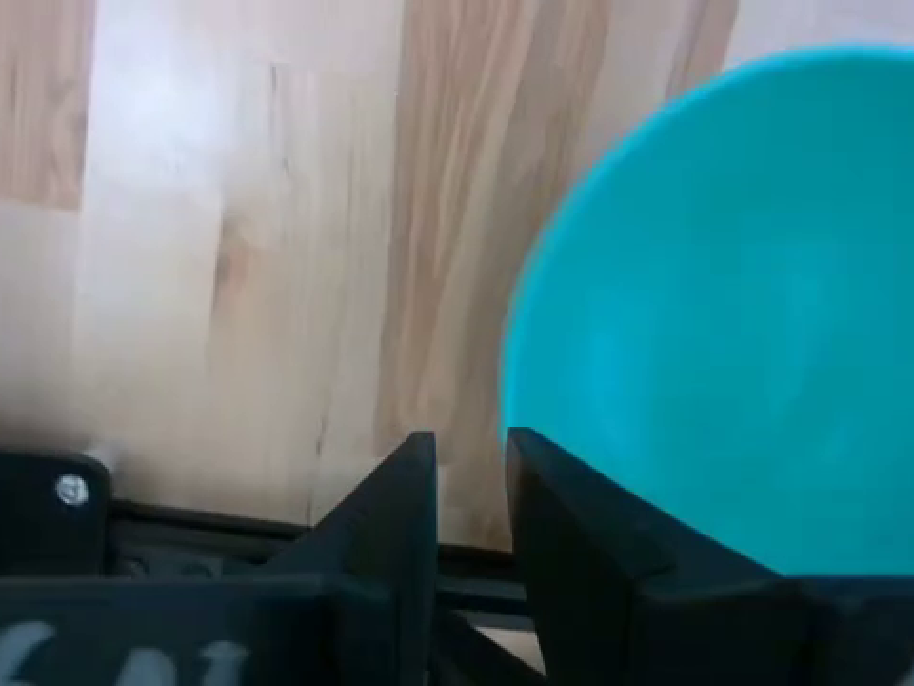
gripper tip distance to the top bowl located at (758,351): 143 mm
